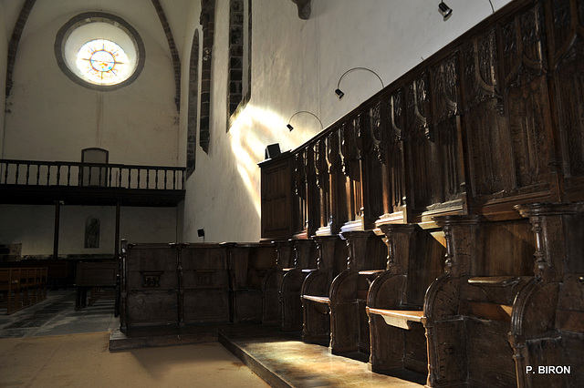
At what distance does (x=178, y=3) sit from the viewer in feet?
51.2

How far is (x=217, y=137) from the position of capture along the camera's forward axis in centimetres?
1176

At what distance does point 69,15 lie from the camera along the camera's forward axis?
671 inches

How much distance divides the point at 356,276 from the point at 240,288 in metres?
2.64

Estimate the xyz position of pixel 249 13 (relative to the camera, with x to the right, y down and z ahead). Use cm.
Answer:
(-82, -352, 927)

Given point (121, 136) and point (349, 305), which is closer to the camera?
point (349, 305)

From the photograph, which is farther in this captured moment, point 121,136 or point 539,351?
point 121,136

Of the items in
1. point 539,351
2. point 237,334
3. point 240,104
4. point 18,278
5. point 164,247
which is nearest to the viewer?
point 539,351

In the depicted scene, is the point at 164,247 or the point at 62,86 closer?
the point at 164,247

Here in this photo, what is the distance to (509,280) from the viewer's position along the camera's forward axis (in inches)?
87.5

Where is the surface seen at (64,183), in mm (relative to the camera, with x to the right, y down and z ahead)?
(-7603, -350, 15922)

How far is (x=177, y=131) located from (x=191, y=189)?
3.89 m

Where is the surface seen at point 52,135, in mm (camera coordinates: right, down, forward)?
(-8188, -2012, 16297)

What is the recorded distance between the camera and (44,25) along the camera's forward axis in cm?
1677

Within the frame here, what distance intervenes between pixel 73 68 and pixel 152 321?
14.3 metres

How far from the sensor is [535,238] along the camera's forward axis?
7.50ft

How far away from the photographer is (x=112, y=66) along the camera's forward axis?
17.6m

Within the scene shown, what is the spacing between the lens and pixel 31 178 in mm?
15734

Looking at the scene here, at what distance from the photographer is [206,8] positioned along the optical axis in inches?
482

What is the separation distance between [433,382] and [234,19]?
9267mm

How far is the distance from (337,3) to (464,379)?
4.32m

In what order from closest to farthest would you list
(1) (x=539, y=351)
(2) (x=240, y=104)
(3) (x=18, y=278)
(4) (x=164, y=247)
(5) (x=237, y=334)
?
(1) (x=539, y=351) → (5) (x=237, y=334) → (4) (x=164, y=247) → (3) (x=18, y=278) → (2) (x=240, y=104)

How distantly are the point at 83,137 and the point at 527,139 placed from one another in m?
16.6
